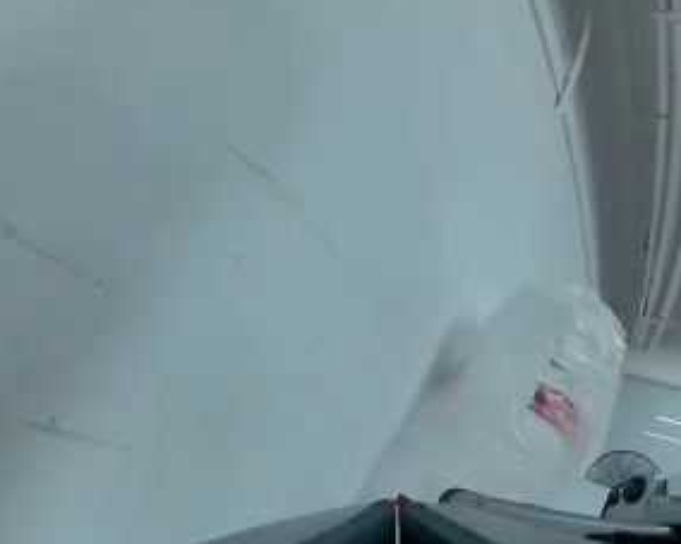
- Say which is nearer to the lens: the point at (125, 327) or the point at (475, 219).
a) the point at (475, 219)
b) the point at (125, 327)
- b
- In the actual world, the point at (298, 233) is how far from the point at (480, 410)?
a) 0.196 metres
b) 0.399 metres
- b
- How far into the scene is the point at (94, 238), counting from the camera?
a) 0.271 metres
b) 0.558 metres
c) 0.188 metres
d) 0.389 metres
- a
- please estimate depth for the point at (298, 233)
a) 0.416 metres
b) 0.911 metres
c) 0.190 metres
d) 1.993 metres
- a
- Need the farther of the point at (480, 410) and the point at (507, 216) from the camera.
a) the point at (480, 410)
b) the point at (507, 216)
- b
- Quick one: depth of the point at (471, 152)?
a) 0.364 metres
b) 0.198 metres
c) 0.667 metres
d) 0.108 metres
- c
